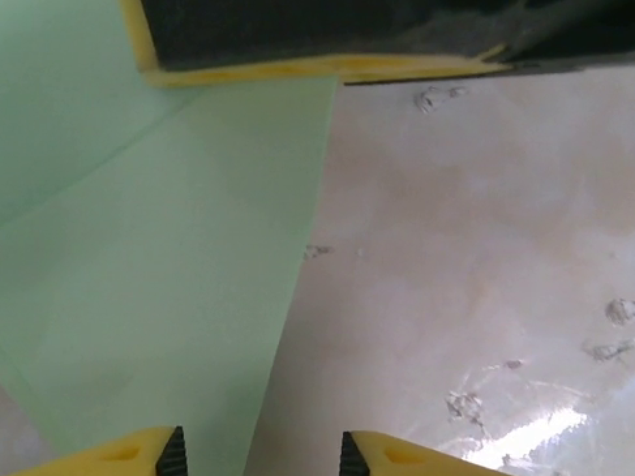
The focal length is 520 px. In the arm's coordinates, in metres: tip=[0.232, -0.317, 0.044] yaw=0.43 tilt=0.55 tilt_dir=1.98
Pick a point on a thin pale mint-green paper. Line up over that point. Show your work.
Thin pale mint-green paper: pixel (125, 307)
Where the gripper would land: (262, 417)
Gap right in the image ≈ -0.034 m
Gap up in the image ≈ 0.027 m
Image right, in the arm's axes = (cos(yaw), sin(yaw)) = (cos(0.43), sin(0.43)) = (0.909, 0.417)
Image up, in the arm's axes = (-sin(yaw), cos(yaw)) = (-0.417, 0.909)
Move = gap right * image right + gap up * image up = -0.034 * (0.909, 0.417) + 0.027 * (-0.417, 0.909) = (-0.042, 0.010) m
New position = tip + move = (0.232, -0.317) + (-0.042, 0.010) = (0.190, -0.307) m
Length of the move = sqrt((-0.042)^2 + 0.010^2) = 0.043 m
Lined up before the move (within 0.02 m)? 0.043 >= 0.02, so no
